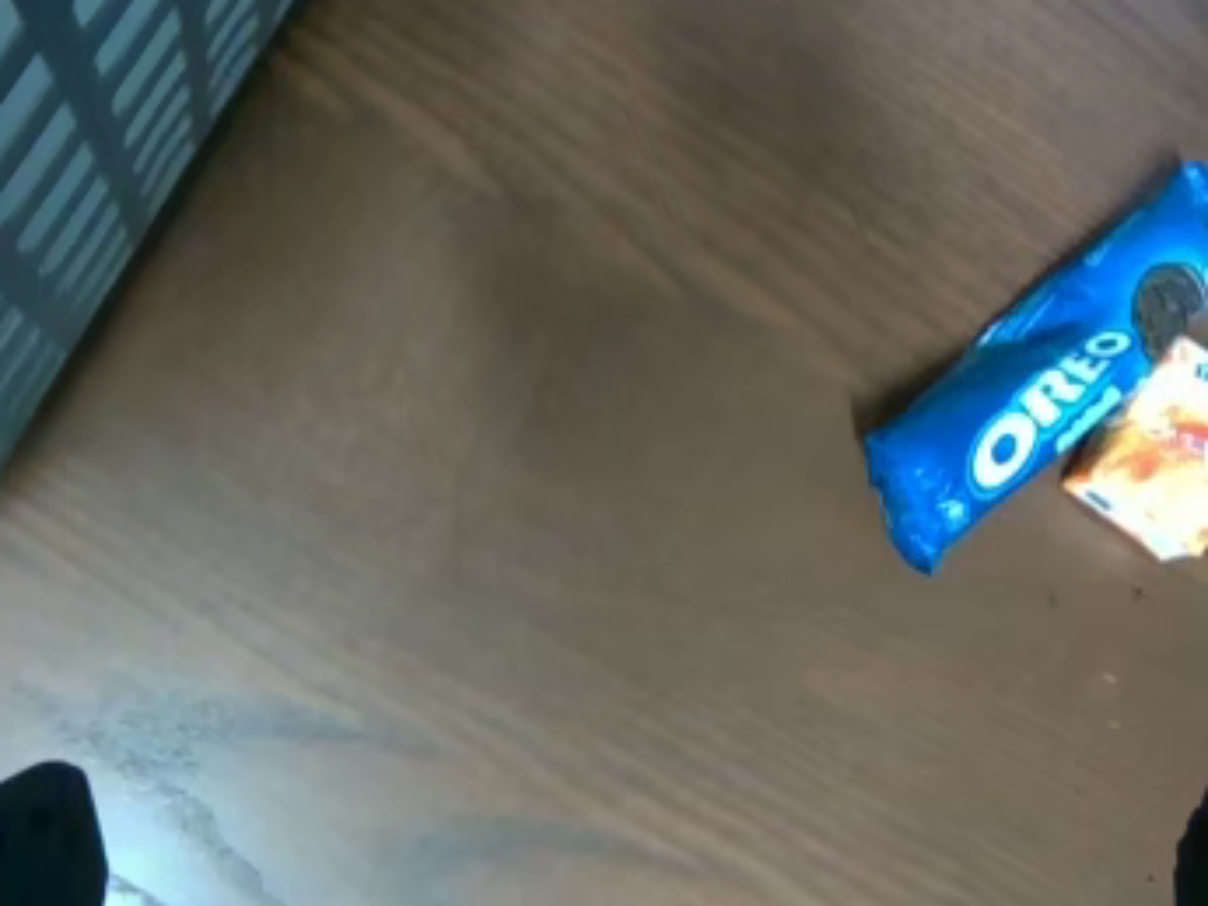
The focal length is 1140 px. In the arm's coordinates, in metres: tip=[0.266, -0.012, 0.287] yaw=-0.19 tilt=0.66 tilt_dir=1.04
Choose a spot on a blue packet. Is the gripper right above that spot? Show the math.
Blue packet: pixel (1059, 358)
Going straight down, the gripper lands at: (405, 664)
Gap right in the picture ≈ 0.226 m
Gap up in the picture ≈ 0.110 m
Picture right, in the arm's axes = (cos(yaw), sin(yaw)) = (cos(-0.19), sin(-0.19)) = (0.982, -0.189)
Picture up, in the arm's axes = (-sin(yaw), cos(yaw)) = (0.189, 0.982)
Move = gap right × picture right + gap up × picture up = 0.226 × (0.982, -0.189) + 0.110 × (0.189, 0.982) = (0.243, 0.065) m
Goal = tip + move = (0.266, -0.012) + (0.243, 0.065) = (0.509, 0.053) m
Length of the move = √(0.243² + 0.065²) = 0.252 m
Lined up (within 0.02 m)? 0.252 ≥ 0.02, so no
